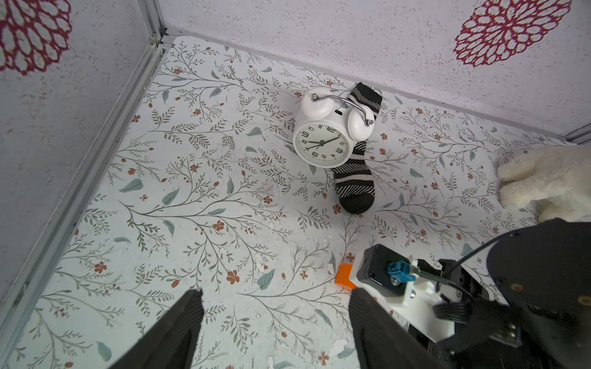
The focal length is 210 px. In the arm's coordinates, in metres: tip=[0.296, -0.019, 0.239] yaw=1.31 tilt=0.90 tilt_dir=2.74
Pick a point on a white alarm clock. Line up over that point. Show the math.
White alarm clock: at (322, 140)
Going straight down, the gripper lands at: (254, 288)
Error right in the image ≈ 0.099 m
Error up in the image ≈ 0.208 m
Image right, in the arm's axes = (cos(yaw), sin(yaw)) = (cos(1.31), sin(1.31)) = (0.258, 0.966)
Image up, in the arm's axes = (-sin(yaw), cos(yaw)) = (-0.966, 0.258)
Move = error right × image right + error up × image up = 0.099 × (0.258, 0.966) + 0.208 × (-0.966, 0.258) = (-0.175, 0.149) m
New position = tip + move = (0.296, -0.019) + (-0.175, 0.149) = (0.121, 0.130) m
Distance to move = √((-0.175)² + 0.149²) = 0.230 m
Already lined up (within 0.02 m)? 0.230 ≥ 0.02, so no
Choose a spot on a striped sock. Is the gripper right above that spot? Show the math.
Striped sock: at (355, 182)
Going straight down, the gripper lands at: (254, 288)
Error right in the image ≈ 0.178 m
Error up in the image ≈ 0.166 m
Image right, in the arm's axes = (cos(yaw), sin(yaw)) = (cos(1.31), sin(1.31)) = (0.258, 0.966)
Image up, in the arm's axes = (-sin(yaw), cos(yaw)) = (-0.966, 0.258)
Move = error right × image right + error up × image up = 0.178 × (0.258, 0.966) + 0.166 × (-0.966, 0.258) = (-0.114, 0.215) m
New position = tip + move = (0.296, -0.019) + (-0.114, 0.215) = (0.182, 0.196) m
Distance to move = √((-0.114)² + 0.215²) = 0.243 m
Lined up (within 0.02 m)? 0.243 ≥ 0.02, so no
